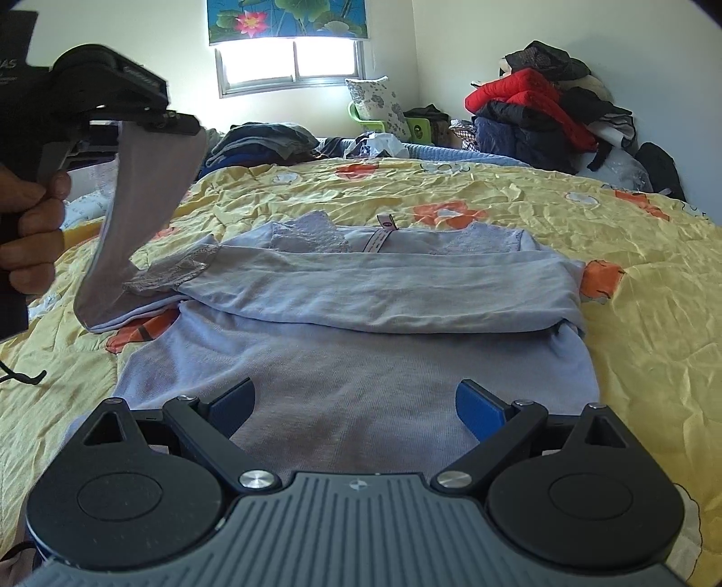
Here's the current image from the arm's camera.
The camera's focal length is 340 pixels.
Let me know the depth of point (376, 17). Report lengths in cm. 200.5 cm.
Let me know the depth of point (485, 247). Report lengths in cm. 30.7 cm.
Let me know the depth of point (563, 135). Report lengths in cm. 118.7 cm.
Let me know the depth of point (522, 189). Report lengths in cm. 49.7 cm.
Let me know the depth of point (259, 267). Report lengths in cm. 30.1 cm.
